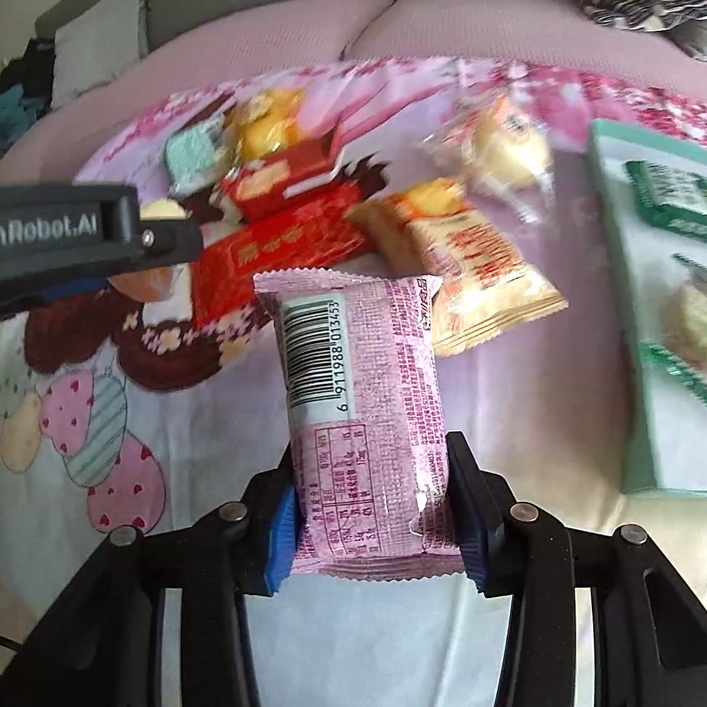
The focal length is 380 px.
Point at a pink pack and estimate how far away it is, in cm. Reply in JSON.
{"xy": [354, 338], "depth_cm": 10.4}
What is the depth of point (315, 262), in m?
0.20
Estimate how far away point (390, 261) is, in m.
0.18
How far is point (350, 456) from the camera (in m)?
0.09
